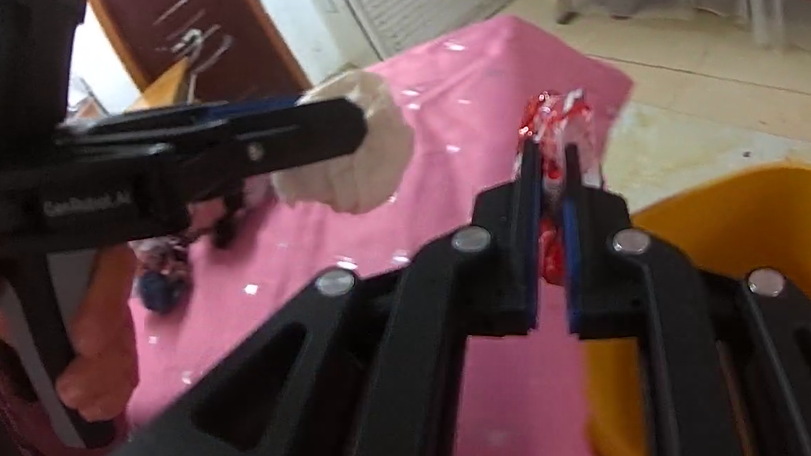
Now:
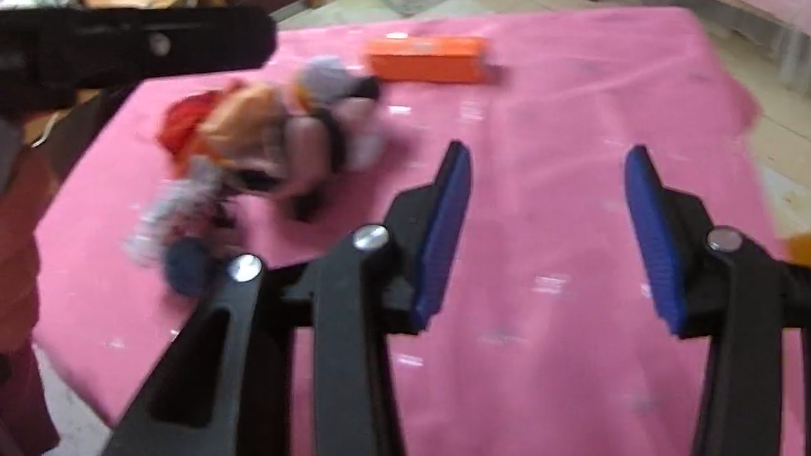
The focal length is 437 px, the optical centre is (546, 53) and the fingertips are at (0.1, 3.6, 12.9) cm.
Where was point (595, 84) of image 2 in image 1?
[414, 104]
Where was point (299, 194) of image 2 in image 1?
[216, 229]
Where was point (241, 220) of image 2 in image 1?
[192, 258]
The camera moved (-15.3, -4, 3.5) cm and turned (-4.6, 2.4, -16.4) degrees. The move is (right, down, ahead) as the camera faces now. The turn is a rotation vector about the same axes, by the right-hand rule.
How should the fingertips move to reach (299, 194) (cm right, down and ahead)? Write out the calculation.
Match in image 1: (216, 229)
Lens distortion: too large to triangulate
Depth by eye ~ 20.5 cm
Right of the camera ~ -13.7 cm
Down from the camera ~ 7.8 cm
Offset = (right, down, depth) - fingertips = (-13.7, 7.8, 20.5) - (0.1, 3.6, 12.9) = (-13.8, 4.2, 7.6) cm
Between the fingers? no
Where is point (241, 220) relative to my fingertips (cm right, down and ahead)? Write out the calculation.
Match in image 1: (192, 258)
Lens distortion: too large to triangulate
Depth by eye ~ 20.0 cm
Right of the camera ~ -18.4 cm
Down from the camera ~ 10.0 cm
Offset = (right, down, depth) - fingertips = (-18.4, 10.0, 20.0) - (0.1, 3.6, 12.9) = (-18.5, 6.4, 7.1) cm
Between the fingers? no
